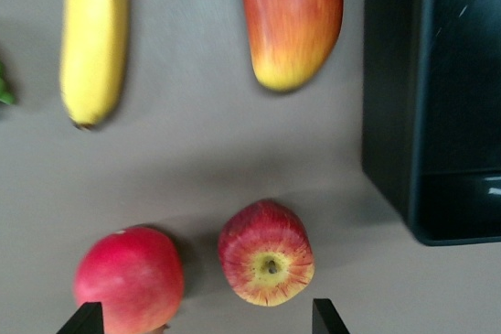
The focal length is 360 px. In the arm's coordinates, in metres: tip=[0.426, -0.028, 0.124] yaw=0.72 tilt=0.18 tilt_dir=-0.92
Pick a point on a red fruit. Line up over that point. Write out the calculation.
Red fruit: at (129, 282)
Spot straight below the gripper: (221, 208)
Error right in the image ≈ -0.059 m
Error up in the image ≈ -0.027 m
Image right, in the arm's axes = (cos(yaw), sin(yaw)) = (cos(0.72), sin(0.72)) = (0.752, 0.659)
Image up, in the arm's axes = (-sin(yaw), cos(yaw)) = (-0.659, 0.752)
Move = error right · image right + error up · image up = -0.059 · (0.752, 0.659) + (-0.027) · (-0.659, 0.752) = (-0.027, -0.059) m
Target = tip + move = (0.426, -0.028) + (-0.027, -0.059) = (0.399, -0.087) m
Distance to move = √((-0.027)² + (-0.059)²) = 0.065 m
Lined up before the move (within 0.02 m)? 0.065 ≥ 0.02, so no
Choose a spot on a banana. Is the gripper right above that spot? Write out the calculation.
Banana: at (95, 33)
Spot straight below the gripper: (221, 208)
Error right in the image ≈ -0.074 m
Error up in the image ≈ 0.131 m
Image right, in the arm's axes = (cos(yaw), sin(yaw)) = (cos(0.72), sin(0.72)) = (0.752, 0.659)
Image up, in the arm's axes = (-sin(yaw), cos(yaw)) = (-0.659, 0.752)
Move = error right · image right + error up · image up = -0.074 · (0.752, 0.659) + 0.131 · (-0.659, 0.752) = (-0.142, 0.050) m
Target = tip + move = (0.426, -0.028) + (-0.142, 0.050) = (0.284, 0.022) m
Distance to move = √((-0.142)² + 0.050²) = 0.151 m
Lined up (within 0.02 m)? 0.151 ≥ 0.02, so no
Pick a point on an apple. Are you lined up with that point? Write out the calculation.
Apple: at (266, 253)
Spot straight below the gripper: (221, 208)
Error right in the image ≈ 0.033 m
Error up in the image ≈ -0.010 m
Image right, in the arm's axes = (cos(yaw), sin(yaw)) = (cos(0.72), sin(0.72)) = (0.752, 0.659)
Image up, in the arm's axes = (-sin(yaw), cos(yaw)) = (-0.659, 0.752)
Move = error right · image right + error up · image up = 0.033 · (0.752, 0.659) + (-0.010) · (-0.659, 0.752) = (0.031, 0.014) m
Target = tip + move = (0.426, -0.028) + (0.031, 0.014) = (0.457, -0.014) m
Distance to move = √(0.031² + 0.014²) = 0.034 m
Lined up (within 0.02 m)? 0.034 ≥ 0.02, so no
